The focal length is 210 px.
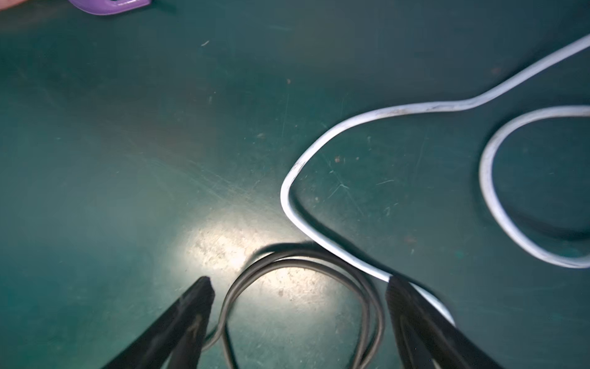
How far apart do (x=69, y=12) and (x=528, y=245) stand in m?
0.454

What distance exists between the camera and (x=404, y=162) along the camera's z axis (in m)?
0.181

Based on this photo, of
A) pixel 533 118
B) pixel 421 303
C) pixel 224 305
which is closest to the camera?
pixel 421 303

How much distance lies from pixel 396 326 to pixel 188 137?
20.8cm

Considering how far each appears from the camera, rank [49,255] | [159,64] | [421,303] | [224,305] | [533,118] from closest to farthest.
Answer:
[421,303], [533,118], [159,64], [224,305], [49,255]

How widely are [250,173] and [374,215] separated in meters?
0.121

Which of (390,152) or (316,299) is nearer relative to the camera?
(390,152)

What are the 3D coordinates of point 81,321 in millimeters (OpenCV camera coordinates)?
(-251, 149, 256)

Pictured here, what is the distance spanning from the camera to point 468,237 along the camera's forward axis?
0.186 meters

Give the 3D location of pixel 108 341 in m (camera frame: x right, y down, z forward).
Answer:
(-0.219, 0.171, 0.256)

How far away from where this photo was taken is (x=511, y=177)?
173 mm

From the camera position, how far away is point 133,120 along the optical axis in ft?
0.668

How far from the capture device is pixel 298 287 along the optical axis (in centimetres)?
21.4

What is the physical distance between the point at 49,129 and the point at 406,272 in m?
0.384

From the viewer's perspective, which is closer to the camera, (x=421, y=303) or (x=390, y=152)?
(x=421, y=303)

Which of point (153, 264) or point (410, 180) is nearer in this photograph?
point (410, 180)

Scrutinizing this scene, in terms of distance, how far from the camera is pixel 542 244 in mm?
180

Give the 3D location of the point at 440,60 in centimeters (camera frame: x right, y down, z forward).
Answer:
(11.8, -9.4, 16.3)

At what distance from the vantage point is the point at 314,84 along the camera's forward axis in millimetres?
178

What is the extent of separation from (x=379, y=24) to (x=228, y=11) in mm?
129

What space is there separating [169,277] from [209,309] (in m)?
0.164

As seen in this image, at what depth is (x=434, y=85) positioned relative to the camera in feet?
0.548

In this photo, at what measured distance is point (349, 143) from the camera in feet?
0.601
